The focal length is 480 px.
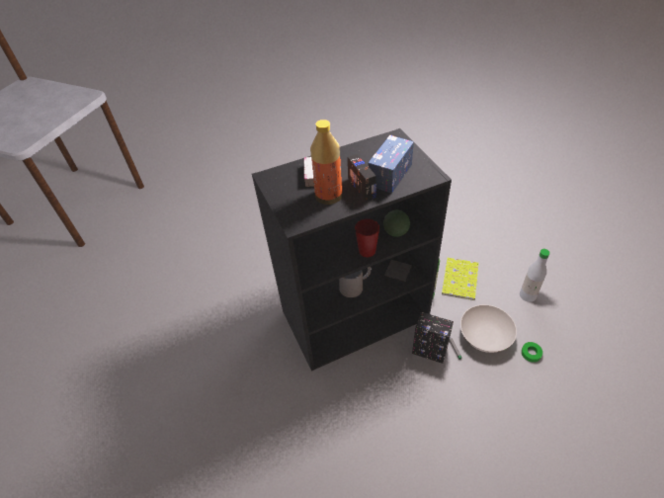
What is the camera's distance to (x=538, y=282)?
62.53 inches

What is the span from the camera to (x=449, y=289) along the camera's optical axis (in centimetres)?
171.6

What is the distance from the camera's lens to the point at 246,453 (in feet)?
4.539

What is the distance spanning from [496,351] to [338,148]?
84.9 cm

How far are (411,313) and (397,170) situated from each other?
0.659 meters

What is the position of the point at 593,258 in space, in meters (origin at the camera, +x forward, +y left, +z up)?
(1.788, -1.000, -0.035)

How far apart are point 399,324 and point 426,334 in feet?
0.607

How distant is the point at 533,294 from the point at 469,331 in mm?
268

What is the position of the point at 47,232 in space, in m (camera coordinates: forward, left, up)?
(2.056, 1.173, 0.068)

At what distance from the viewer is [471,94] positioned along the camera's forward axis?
103.61 inches

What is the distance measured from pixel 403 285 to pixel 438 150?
1041mm

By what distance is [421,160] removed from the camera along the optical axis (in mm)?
1261

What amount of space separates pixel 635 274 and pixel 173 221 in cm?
183.2

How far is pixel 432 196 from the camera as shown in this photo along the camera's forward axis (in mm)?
1302

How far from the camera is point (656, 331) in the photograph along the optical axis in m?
1.559

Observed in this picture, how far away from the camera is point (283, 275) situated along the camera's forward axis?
1375 mm

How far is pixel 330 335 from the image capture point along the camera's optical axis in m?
1.617

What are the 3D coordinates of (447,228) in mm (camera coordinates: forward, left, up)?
(1940, -471, 83)
